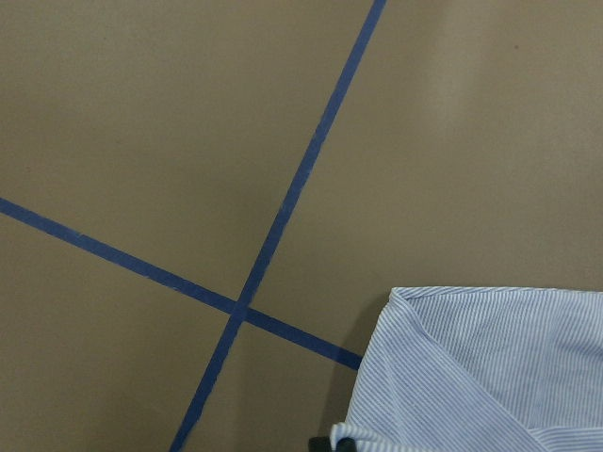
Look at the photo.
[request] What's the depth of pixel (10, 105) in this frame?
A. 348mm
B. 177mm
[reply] A
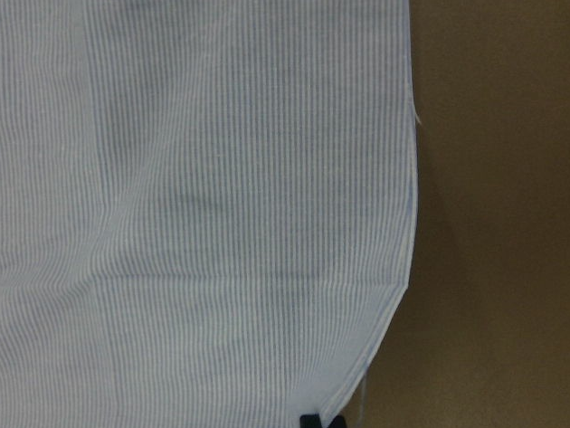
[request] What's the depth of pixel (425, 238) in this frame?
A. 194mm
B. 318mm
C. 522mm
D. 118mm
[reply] A
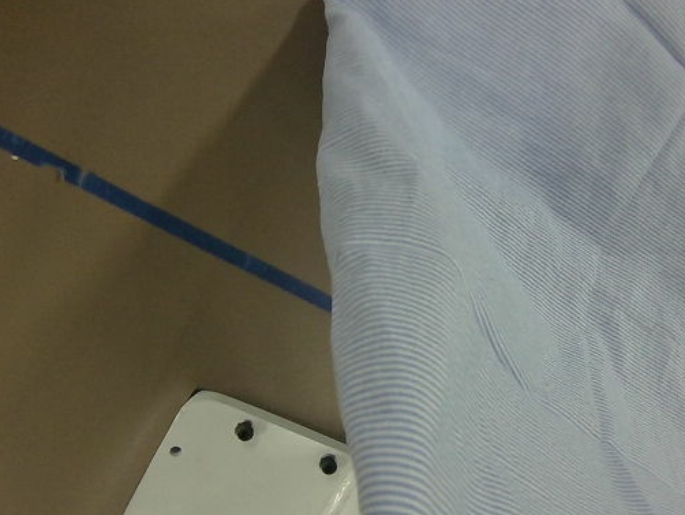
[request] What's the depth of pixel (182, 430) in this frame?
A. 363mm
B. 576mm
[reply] A
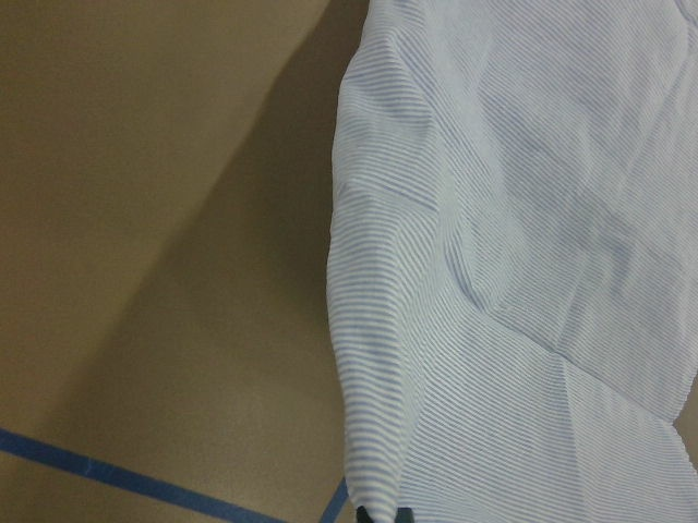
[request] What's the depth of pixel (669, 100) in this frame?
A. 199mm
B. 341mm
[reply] B
